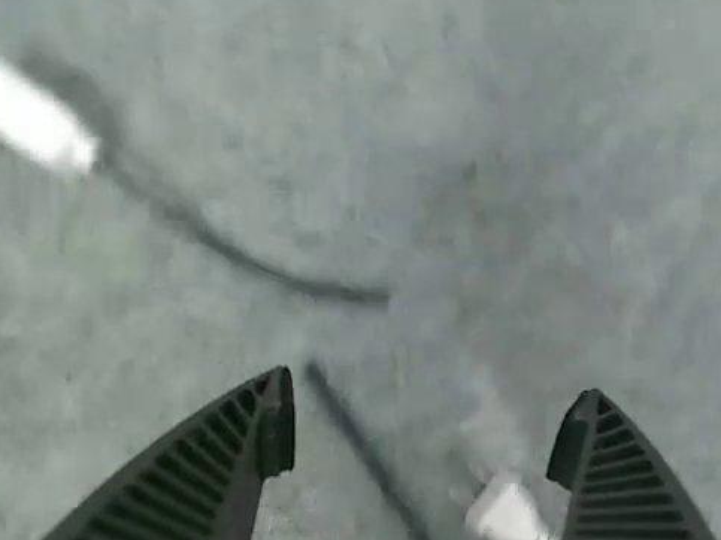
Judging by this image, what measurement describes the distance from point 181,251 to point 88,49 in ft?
0.311

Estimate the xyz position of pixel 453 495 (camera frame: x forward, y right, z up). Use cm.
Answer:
(26.1, 3.6, -8.8)

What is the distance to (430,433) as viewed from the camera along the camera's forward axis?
0.265 meters

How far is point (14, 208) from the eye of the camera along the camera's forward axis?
264mm

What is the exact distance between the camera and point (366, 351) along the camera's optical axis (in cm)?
26.8

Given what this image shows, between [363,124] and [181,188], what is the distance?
0.081 m

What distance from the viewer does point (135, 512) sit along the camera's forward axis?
0.087 m

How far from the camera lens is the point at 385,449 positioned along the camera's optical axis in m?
0.262

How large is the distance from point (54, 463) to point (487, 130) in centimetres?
21.8

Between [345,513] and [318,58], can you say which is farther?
[318,58]

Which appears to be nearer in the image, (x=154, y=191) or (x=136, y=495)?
(x=136, y=495)

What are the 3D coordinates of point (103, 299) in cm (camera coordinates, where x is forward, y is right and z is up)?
(26.1, -10.0, -1.1)

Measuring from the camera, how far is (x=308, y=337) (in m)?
0.266

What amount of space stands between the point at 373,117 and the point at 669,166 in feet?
0.431

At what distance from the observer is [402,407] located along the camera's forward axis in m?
0.265

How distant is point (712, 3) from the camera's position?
31.6 centimetres

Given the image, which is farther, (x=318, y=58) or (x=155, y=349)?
(x=318, y=58)
